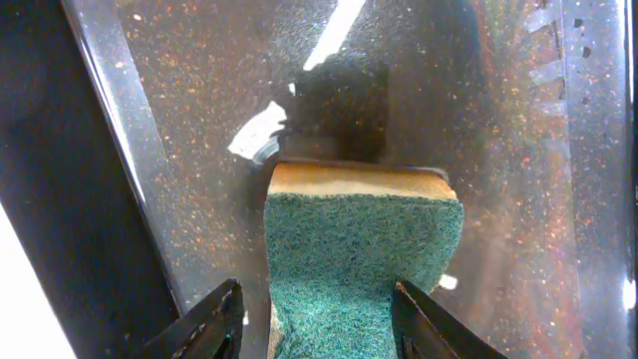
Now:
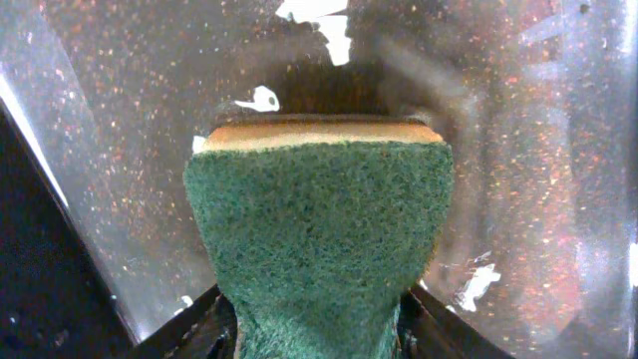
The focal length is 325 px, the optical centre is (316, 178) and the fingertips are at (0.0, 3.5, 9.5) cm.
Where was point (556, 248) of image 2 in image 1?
[558, 292]
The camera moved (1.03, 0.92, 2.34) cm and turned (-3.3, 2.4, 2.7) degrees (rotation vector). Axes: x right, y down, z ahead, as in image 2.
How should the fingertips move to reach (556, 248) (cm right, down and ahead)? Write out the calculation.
Same point in image 1: (558, 292)
Lens distortion: small
Without the rotation = (558, 292) rotated by (3.3, -2.4, -2.7) degrees = (538, 258)
Shift in x = 538 - 556 = -18 px
Pixels from centre = 538 - 316 = 222 px
Depth = (focal length * move right - pixels from centre * move ahead) / shift = (325 * 1.03 - 222 * 2.34) / (-18) = (334.75 - 519.48) / (-18) = -184.73 / (-18) = 10.3 cm
Right of the camera ≈ 7.8 cm
Down from the camera ≈ 2.2 cm
Offset = (right, down, depth) - fingertips = (7.8, 2.2, 10.3) - (0.0, 3.5, 9.5) = (7.8, -1.3, 0.8) cm
Is that point where the fingertips would close? no
